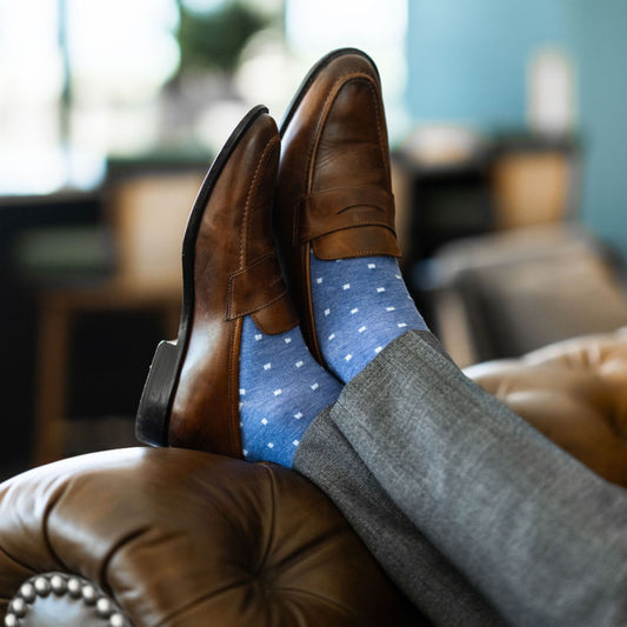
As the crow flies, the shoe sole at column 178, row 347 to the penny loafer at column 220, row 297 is 0.05 metres.
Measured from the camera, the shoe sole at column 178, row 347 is 0.99 metres away.
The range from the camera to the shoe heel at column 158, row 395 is 0.99 metres.
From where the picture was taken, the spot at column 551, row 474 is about 0.80 metres away.
